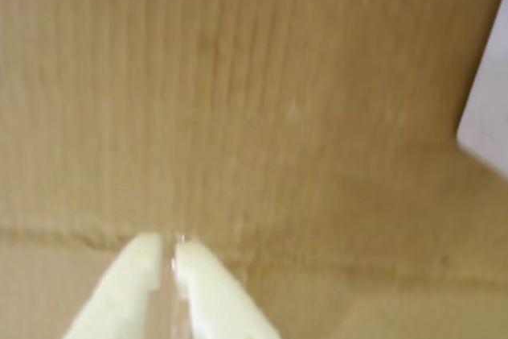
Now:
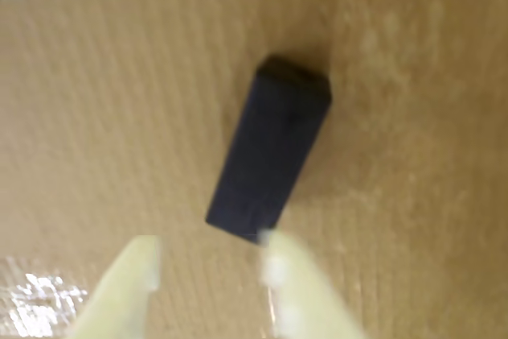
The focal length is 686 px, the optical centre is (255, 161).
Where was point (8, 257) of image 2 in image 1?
out of view
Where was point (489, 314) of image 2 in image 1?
[350, 93]
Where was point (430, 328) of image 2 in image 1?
[288, 104]
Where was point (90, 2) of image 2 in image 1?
out of view
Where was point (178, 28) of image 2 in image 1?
out of view
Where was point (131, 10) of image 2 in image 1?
out of view
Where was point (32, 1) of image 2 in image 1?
out of view
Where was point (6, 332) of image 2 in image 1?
out of view
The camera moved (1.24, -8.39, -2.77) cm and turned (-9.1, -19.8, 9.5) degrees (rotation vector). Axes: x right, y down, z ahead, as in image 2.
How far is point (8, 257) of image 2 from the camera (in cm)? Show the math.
Same point in image 1: out of view, so can't triangulate
Depth by eye ~ 17.2 cm
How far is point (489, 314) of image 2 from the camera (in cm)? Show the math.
Same point in image 1: (350, 93)
Lens distortion: small
Without the rotation = (350, 93) rotated by (9.1, 19.8, -9.5) degrees = (597, -74)
Parallax in y = -74 - 314 = -388 px
Pixels from centre = -74 - 161 = -235 px
Depth = (focal length * move down - pixels from centre * move ahead) / parallax = (686 * (-8.39) - (-235) * (-2.77)) / (-388) = (-5755.54 - 650.95) / (-388) = -6406.49 / (-388) = 16.5 cm
